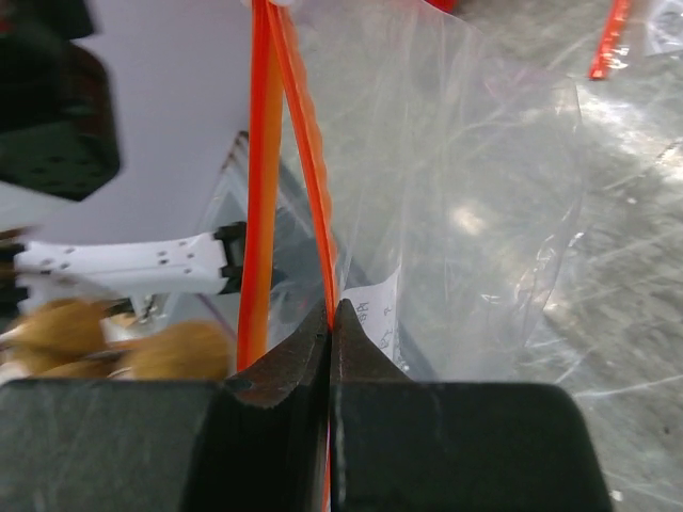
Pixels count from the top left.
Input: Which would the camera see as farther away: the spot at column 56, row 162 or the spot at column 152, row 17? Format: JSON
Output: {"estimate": "spot at column 152, row 17"}
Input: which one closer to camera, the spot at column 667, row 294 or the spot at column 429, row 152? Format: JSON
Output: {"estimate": "spot at column 667, row 294"}
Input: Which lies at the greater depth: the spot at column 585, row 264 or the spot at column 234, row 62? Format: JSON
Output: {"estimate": "spot at column 234, row 62"}
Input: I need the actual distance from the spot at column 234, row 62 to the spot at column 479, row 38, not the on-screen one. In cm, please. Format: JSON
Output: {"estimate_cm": 39.4}
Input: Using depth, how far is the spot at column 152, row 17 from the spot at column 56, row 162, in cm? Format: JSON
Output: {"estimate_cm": 43.7}
